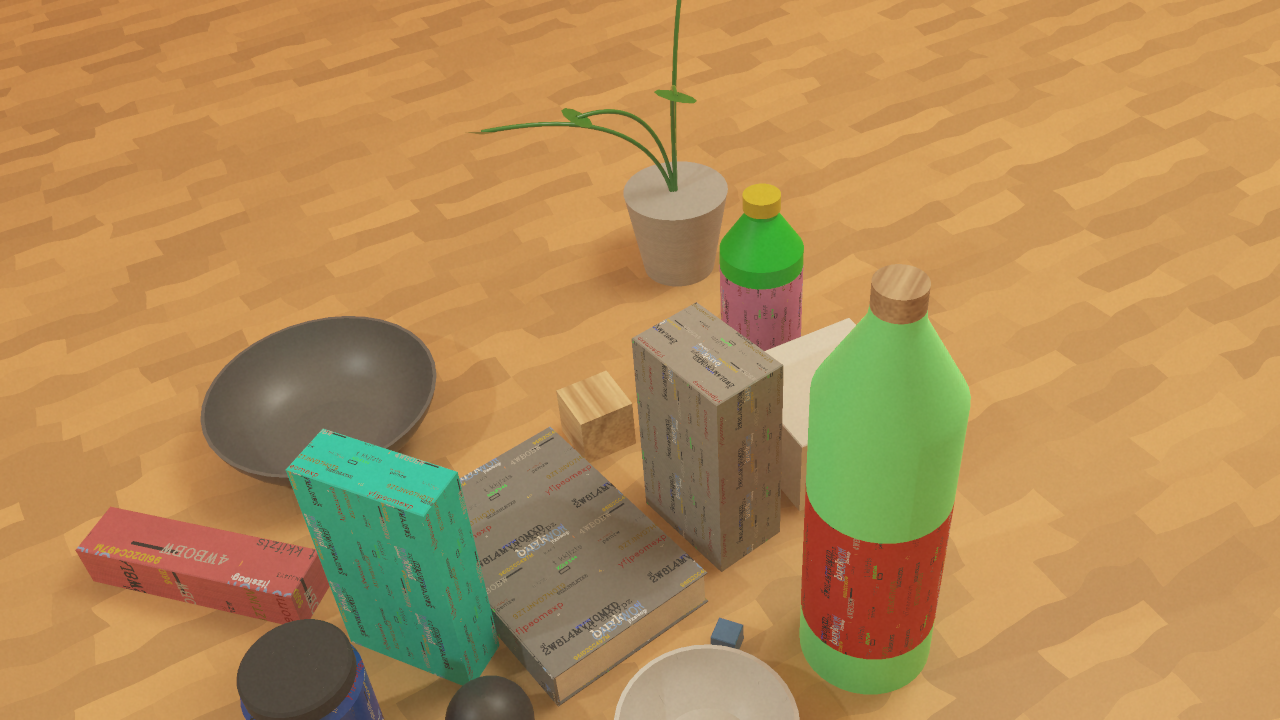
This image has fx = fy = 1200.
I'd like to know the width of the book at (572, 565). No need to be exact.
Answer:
around 13 cm
